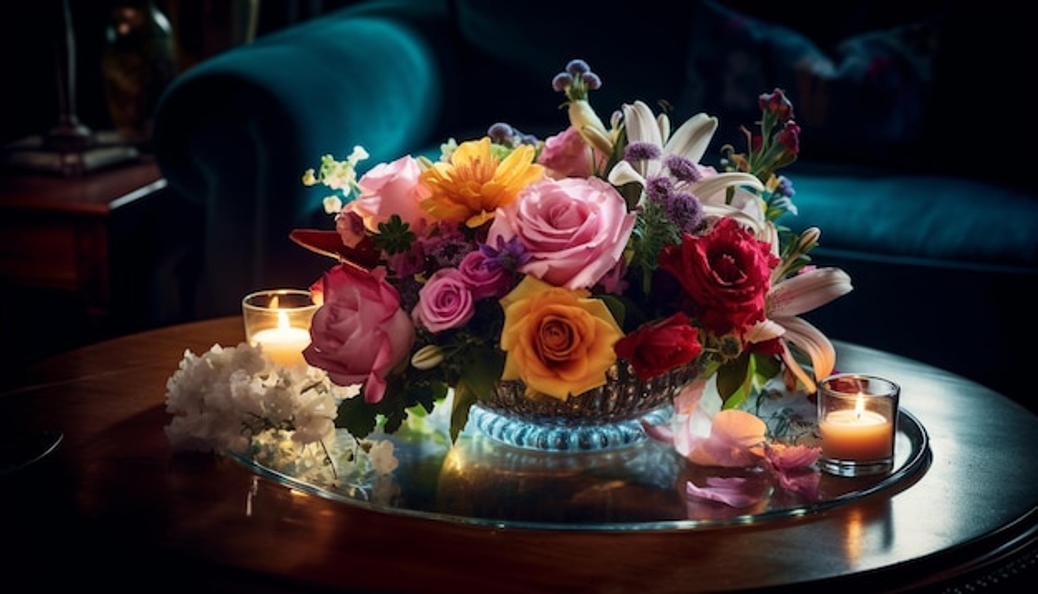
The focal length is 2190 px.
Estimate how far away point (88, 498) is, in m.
1.52
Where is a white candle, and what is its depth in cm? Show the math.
Location: (856, 433)
Edges: (819, 430), (892, 438)
Size in pixels = √((892 − 819)² + (438 − 430)²) = 73 px
Actual size ≈ 5.3 cm
Depth = focal length × actual size ÷ size in pixels = 2190 × 5.3 ÷ 73 = 159.0 cm
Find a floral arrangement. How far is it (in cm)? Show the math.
Location: (544, 294)
Edges: (186, 354), (818, 239)
Size in pixels = √((818 − 186)² + (354 − 239)²) = 642 px
Actual size ≈ 46.3 cm
Depth = focal length × actual size ÷ size in pixels = 2190 × 46.3 ÷ 642 = 157.9 cm
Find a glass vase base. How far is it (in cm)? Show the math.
Location: (564, 432)
Edges: (476, 428), (667, 420)
Size in pixels = √((667 − 476)² + (428 − 420)²) = 191 px
Actual size ≈ 14.4 cm
Depth = focal length × actual size ÷ size in pixels = 2190 × 14.4 ÷ 191 = 165.1 cm
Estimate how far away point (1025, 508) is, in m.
1.53
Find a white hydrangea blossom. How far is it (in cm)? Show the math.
Location: (267, 415)
Edges: (168, 380), (397, 462)
Size in pixels = √((397 − 168)² + (462 − 380)²) = 243 px
Actual size ≈ 17.8 cm
Depth = focal length × actual size ÷ size in pixels = 2190 × 17.8 ÷ 243 = 160.4 cm
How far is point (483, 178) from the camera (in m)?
1.57
